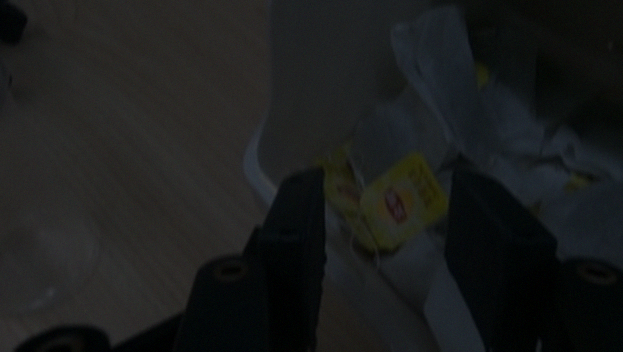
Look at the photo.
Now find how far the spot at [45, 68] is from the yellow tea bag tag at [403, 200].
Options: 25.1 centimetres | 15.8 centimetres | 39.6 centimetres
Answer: 25.1 centimetres
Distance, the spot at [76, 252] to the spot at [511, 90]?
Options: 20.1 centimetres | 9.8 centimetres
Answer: 20.1 centimetres
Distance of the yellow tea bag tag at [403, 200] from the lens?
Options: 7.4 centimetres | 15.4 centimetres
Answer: 15.4 centimetres
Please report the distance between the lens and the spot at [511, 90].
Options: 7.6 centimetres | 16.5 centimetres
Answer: 16.5 centimetres
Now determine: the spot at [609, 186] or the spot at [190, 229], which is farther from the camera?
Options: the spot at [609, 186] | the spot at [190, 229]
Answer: the spot at [190, 229]
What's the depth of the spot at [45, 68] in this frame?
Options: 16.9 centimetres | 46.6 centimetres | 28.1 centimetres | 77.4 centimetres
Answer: 28.1 centimetres
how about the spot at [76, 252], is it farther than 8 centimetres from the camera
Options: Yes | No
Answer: Yes
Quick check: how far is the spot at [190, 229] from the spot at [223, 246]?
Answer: 1.9 centimetres
